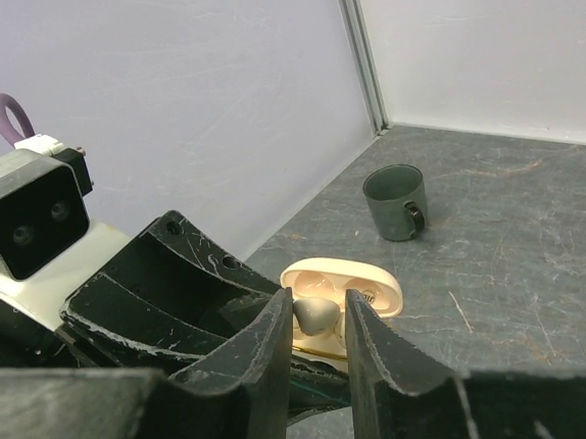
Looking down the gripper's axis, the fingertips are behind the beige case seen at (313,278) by 17mm.
